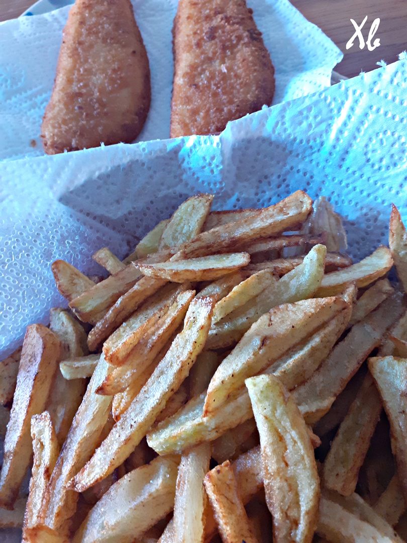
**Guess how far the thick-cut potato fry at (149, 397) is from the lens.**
Around 17.7 cm.

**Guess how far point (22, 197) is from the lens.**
Around 24.2 cm.

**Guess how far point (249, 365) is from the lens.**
Around 17.2 cm.

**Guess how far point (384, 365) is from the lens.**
Around 17.6 cm.

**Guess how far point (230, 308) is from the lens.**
Around 18.7 cm.

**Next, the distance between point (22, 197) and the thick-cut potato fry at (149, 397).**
Around 12.1 cm.

